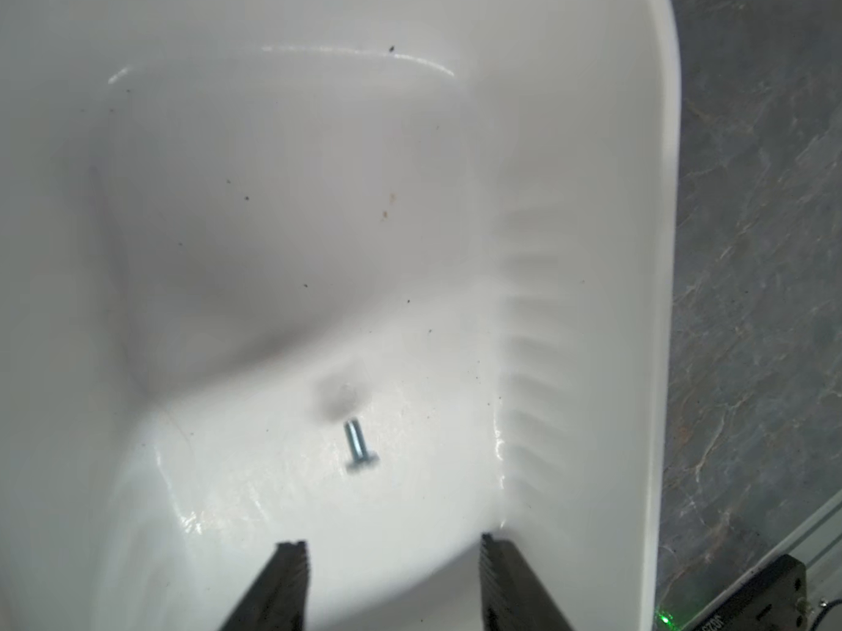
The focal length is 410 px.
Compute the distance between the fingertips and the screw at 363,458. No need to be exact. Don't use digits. sixty-two millimetres
